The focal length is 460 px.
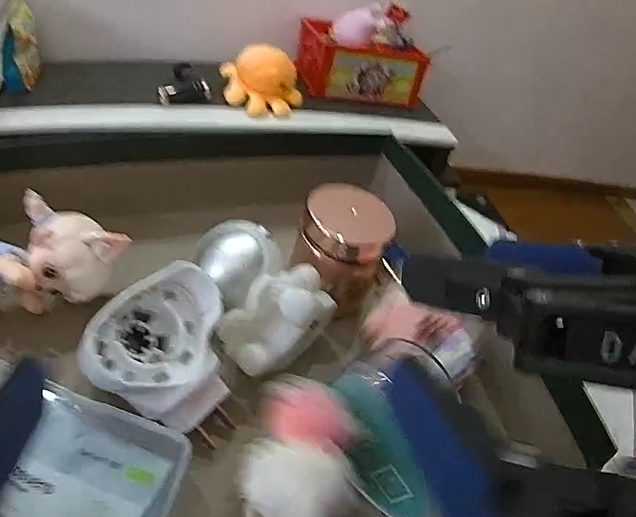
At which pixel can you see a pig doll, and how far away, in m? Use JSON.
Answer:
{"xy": [46, 257], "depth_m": 0.168}

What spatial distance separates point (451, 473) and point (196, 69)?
122.0cm

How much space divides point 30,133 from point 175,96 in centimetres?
33.8

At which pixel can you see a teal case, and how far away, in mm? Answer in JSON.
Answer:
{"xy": [382, 458], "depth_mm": 159}

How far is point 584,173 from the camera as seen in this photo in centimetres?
212.3

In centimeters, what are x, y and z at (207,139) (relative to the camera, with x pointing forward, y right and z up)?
(24.4, -6.0, 6.6)

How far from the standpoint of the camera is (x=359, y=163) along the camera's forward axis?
29.8 centimetres

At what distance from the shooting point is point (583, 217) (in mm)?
2015

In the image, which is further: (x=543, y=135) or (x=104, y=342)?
(x=543, y=135)

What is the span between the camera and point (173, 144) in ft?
0.778

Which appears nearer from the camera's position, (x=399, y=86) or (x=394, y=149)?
(x=394, y=149)

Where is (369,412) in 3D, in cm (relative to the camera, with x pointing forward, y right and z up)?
(15.8, 2.0, -5.5)

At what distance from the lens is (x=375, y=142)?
0.294 metres

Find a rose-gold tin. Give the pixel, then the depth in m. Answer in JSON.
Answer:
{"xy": [348, 238], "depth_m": 0.209}

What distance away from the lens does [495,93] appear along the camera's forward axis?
5.243ft

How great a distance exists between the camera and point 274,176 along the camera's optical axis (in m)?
0.277

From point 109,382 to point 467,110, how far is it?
1.715 m

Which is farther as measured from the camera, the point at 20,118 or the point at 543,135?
the point at 543,135

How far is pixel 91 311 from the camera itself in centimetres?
20.3

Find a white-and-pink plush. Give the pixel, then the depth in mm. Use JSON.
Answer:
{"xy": [300, 477], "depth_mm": 140}

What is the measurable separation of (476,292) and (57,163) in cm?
21.0

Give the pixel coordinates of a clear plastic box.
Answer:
[95,484]
